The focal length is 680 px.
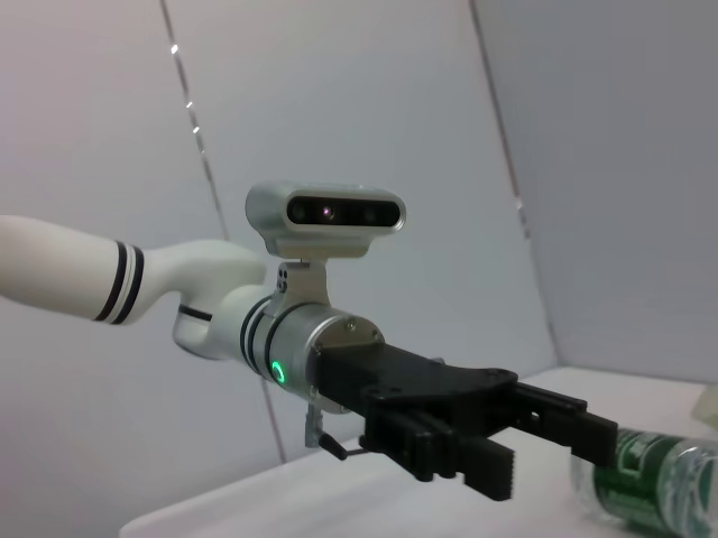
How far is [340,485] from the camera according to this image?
687 mm

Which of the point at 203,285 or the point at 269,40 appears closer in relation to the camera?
the point at 203,285

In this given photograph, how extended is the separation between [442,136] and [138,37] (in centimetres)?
39.6

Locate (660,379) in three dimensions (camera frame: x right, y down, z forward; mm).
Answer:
(329, 122, 768)

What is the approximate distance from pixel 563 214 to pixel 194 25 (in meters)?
0.51

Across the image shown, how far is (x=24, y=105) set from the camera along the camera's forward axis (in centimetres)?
77.0

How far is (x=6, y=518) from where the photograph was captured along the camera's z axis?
29.34 inches

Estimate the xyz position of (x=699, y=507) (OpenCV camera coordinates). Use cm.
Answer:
(18.0, 12.8, 37.1)

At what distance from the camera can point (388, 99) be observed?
0.89 meters

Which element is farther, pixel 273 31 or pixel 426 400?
pixel 273 31

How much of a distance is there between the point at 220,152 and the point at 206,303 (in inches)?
14.05

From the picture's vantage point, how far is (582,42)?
74.7cm

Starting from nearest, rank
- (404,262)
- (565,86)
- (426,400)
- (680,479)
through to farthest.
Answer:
1. (426,400)
2. (680,479)
3. (565,86)
4. (404,262)

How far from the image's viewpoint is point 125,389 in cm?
78.5

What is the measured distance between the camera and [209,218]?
82.3 cm

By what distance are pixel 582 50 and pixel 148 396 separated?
2.050 ft

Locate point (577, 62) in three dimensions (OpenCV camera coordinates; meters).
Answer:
(0.234, -0.232, 0.763)

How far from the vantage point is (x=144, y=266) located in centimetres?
49.9

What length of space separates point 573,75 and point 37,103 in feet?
1.99

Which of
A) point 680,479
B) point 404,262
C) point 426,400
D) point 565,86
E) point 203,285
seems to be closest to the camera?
point 426,400

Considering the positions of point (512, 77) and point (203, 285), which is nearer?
point (203, 285)

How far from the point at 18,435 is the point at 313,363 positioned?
0.53 meters

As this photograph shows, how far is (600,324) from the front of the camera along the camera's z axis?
0.84 metres
